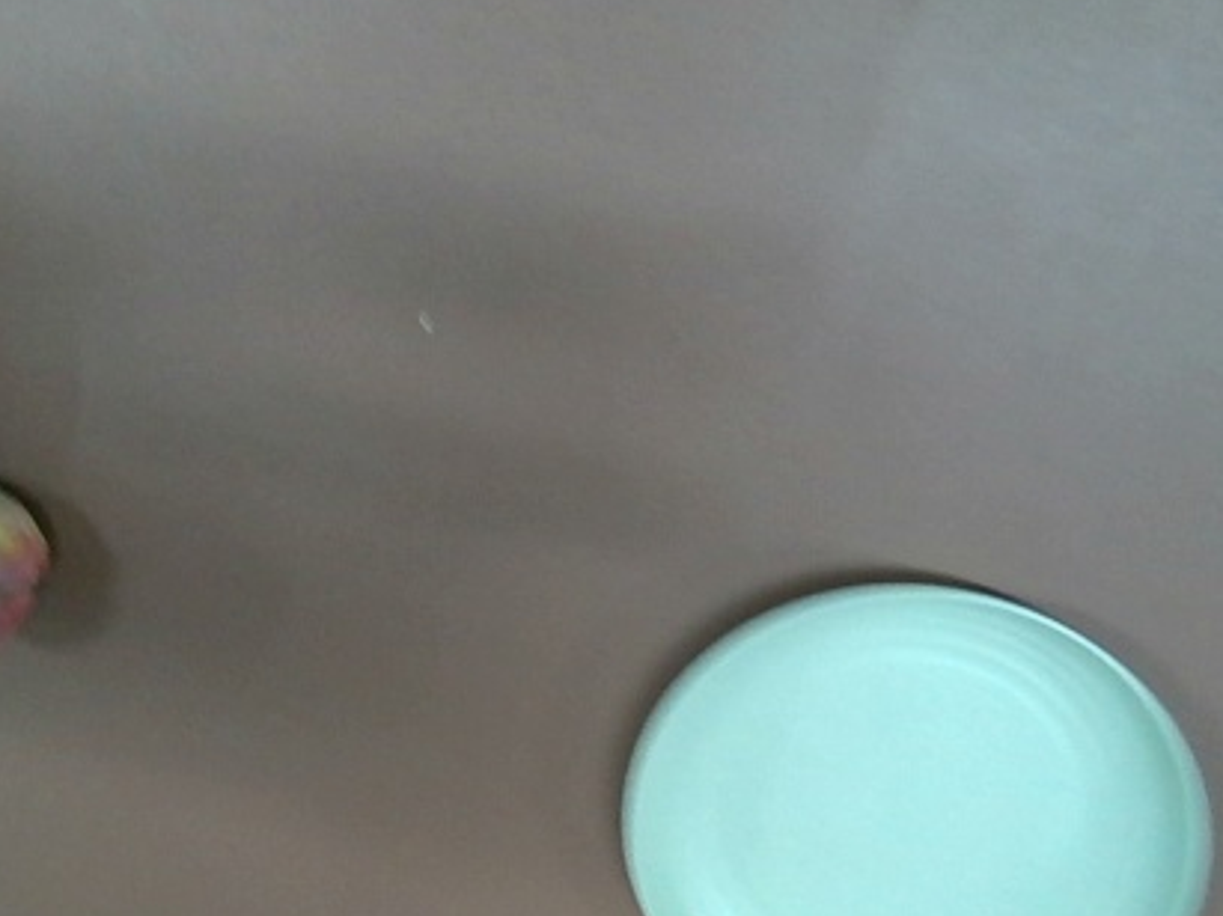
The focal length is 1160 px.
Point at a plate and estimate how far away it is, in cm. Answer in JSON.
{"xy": [909, 780], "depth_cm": 47.4}
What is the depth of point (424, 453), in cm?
47.8
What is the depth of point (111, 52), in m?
0.451
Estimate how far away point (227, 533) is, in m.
0.508
